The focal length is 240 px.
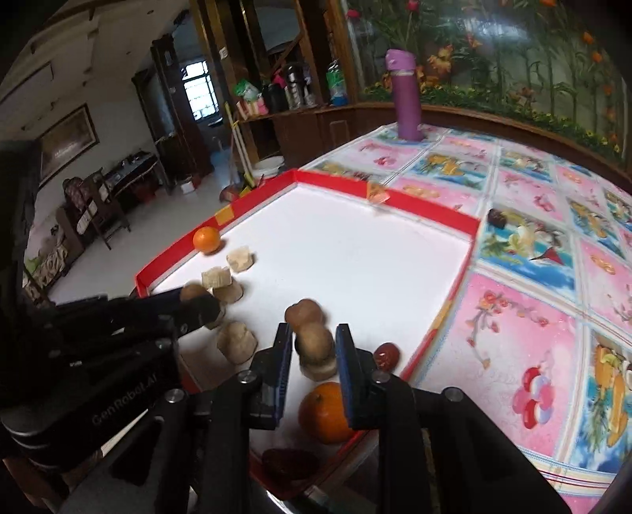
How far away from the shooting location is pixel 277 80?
1.487m

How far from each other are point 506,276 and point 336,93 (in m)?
1.499

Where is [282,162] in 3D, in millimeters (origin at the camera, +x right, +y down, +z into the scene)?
(-243, -816, 1767)

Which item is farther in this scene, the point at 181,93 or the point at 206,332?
the point at 181,93

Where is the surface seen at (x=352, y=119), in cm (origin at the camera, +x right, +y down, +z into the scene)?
(24.0, -91.8, 129.6)

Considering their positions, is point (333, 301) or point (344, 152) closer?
point (333, 301)

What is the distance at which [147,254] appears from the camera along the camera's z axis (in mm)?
1884

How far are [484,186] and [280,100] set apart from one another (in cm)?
163.8

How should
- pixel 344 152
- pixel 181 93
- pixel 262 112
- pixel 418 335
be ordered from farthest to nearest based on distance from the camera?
pixel 181 93, pixel 262 112, pixel 344 152, pixel 418 335

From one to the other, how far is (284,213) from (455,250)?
0.201m

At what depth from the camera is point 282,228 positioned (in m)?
0.273

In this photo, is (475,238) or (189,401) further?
(475,238)

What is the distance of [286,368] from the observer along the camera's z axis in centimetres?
9.2

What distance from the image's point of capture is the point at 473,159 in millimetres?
358

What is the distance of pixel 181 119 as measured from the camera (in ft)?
8.568

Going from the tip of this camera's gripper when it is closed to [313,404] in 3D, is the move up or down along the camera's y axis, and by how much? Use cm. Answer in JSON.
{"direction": "down", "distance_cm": 2.8}

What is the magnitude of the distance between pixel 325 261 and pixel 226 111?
2099mm

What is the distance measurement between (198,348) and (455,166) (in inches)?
17.60

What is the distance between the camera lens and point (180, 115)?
2577mm

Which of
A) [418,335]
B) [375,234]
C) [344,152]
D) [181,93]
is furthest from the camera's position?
[181,93]

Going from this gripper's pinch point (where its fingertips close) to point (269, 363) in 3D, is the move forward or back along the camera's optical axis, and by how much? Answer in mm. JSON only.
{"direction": "back", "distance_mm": 41}

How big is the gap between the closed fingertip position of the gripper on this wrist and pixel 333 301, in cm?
5.8

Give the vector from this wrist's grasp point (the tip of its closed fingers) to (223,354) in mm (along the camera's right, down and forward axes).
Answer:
(-64, 24, 25)

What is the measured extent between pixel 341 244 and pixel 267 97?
167.1 cm

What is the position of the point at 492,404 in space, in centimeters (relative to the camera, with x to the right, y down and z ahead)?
(11.2, 8.5, 10.2)

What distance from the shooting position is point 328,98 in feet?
4.274

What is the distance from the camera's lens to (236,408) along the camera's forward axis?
0.203 ft
